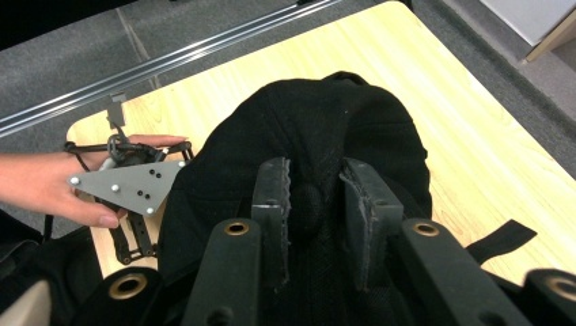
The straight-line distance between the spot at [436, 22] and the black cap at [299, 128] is 155.9 centimetres.
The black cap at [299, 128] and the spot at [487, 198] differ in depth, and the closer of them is the black cap at [299, 128].
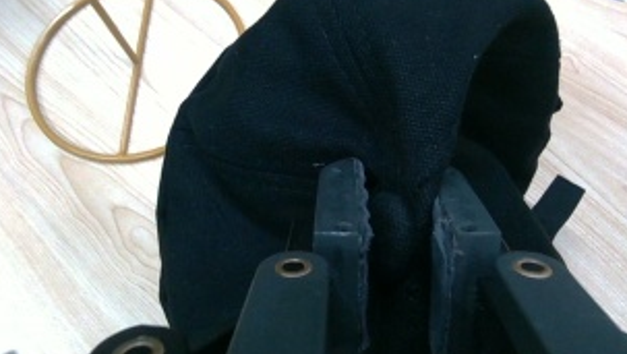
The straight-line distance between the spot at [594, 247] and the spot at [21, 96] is 39.6 centimetres.
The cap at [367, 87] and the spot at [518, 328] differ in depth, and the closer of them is the spot at [518, 328].
